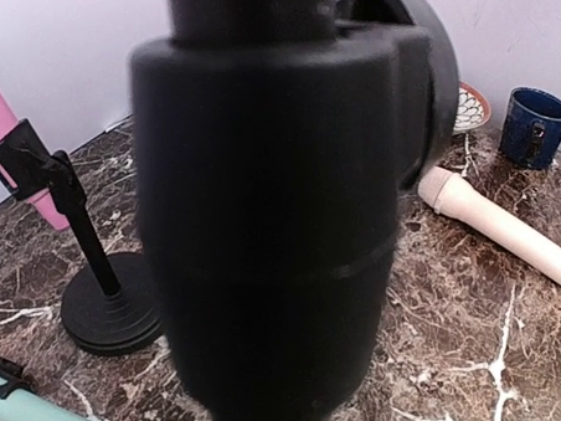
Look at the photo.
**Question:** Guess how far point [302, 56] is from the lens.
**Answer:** 1.3 inches, roughly.

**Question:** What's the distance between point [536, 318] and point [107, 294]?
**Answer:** It comes to 15.5 inches.

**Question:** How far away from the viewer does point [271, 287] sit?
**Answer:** 1.6 inches from the camera.

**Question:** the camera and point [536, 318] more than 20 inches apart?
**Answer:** no

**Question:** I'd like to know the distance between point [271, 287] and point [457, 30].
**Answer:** Roughly 28.4 inches.

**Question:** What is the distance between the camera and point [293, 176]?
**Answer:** It's about 1.4 inches away.

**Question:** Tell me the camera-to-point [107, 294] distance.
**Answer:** That's 13.7 inches.

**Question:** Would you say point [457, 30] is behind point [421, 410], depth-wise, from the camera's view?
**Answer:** yes

